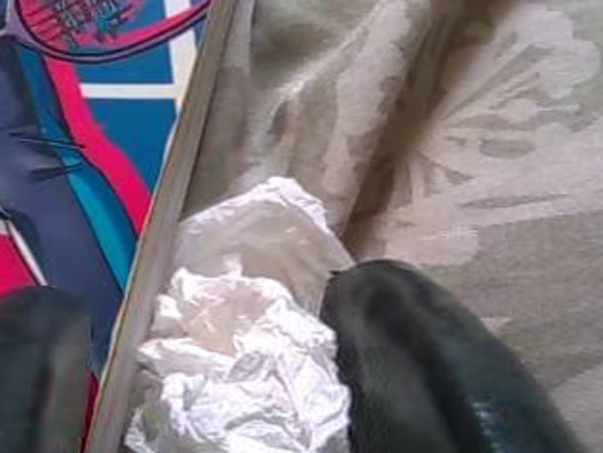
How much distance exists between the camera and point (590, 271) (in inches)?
4.97

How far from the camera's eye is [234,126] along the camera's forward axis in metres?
0.134

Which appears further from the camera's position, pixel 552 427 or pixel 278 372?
pixel 278 372

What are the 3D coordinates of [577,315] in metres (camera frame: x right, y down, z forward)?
(0.042, 0.014, 0.123)

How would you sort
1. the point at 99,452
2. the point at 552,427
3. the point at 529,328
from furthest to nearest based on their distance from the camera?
the point at 529,328 > the point at 99,452 > the point at 552,427

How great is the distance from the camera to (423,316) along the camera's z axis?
9.5 cm

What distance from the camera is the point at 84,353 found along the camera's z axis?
104mm

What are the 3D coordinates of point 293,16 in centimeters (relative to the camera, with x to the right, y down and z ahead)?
(-0.2, -4.0, 15.2)

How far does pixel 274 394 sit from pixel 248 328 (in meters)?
0.018

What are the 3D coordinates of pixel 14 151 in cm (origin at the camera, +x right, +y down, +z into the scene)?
(-4.8, -1.3, 12.5)

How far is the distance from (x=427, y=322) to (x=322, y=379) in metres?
0.020

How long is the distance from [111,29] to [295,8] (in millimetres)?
37

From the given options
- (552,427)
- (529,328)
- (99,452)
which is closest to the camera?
(552,427)

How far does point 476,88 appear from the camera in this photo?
0.142 meters

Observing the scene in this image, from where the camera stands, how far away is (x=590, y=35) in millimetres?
146

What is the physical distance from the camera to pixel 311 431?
0.316 ft

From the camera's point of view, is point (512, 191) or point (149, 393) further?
point (512, 191)

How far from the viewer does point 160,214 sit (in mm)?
118

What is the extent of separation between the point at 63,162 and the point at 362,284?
0.052 meters

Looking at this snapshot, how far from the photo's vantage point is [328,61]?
14.4 centimetres

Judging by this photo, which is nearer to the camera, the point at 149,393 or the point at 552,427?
the point at 552,427

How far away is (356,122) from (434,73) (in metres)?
0.019
